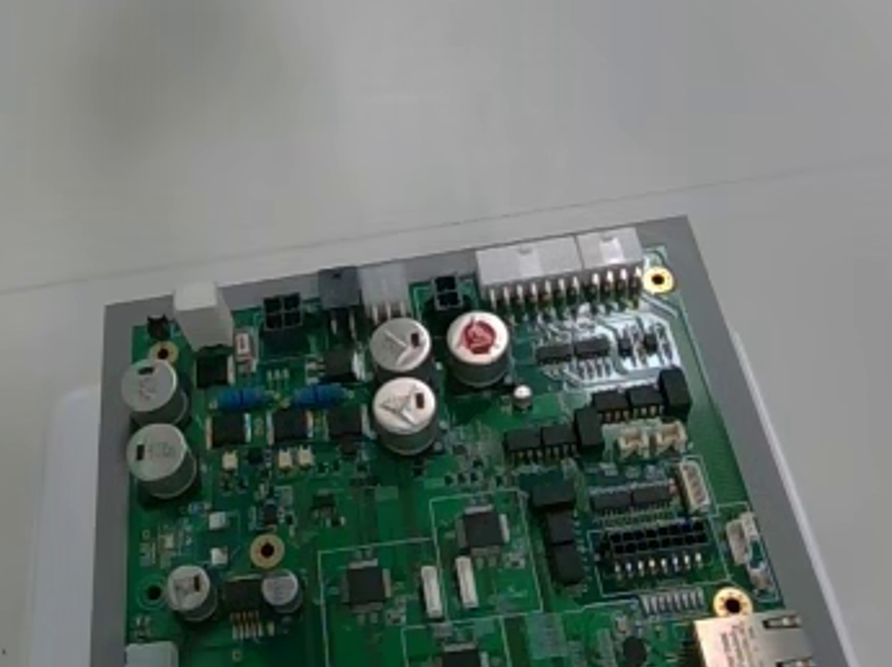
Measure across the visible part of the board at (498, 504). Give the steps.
True size ~ 17.1 cm
Endpoints: (127, 546), (741, 478)
Apparent size = sqrt((741 - 127)**2 + (546 - 478)**2) = 618 px
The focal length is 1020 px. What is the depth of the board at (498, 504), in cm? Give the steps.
Distance from the camera = focal length * true size / apparent size = 1020 * 17.1 / 618 = 28.2 cm
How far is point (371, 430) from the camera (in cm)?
30.0
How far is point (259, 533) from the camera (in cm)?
28.9
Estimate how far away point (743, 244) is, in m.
0.475
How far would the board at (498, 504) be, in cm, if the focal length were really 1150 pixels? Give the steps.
Distance from the camera = focal length * true size / apparent size = 1150 * 17.1 / 618 = 31.8 cm
